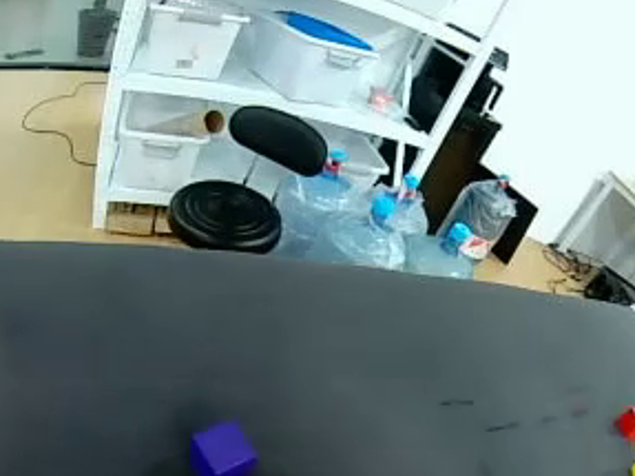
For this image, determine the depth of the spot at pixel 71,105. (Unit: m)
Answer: Approximately 2.26 metres.
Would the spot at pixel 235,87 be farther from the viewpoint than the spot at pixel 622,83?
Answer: Nope.
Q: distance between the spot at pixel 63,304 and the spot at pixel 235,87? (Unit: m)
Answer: Approximately 1.16 metres.
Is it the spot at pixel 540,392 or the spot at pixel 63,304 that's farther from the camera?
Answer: The spot at pixel 540,392.
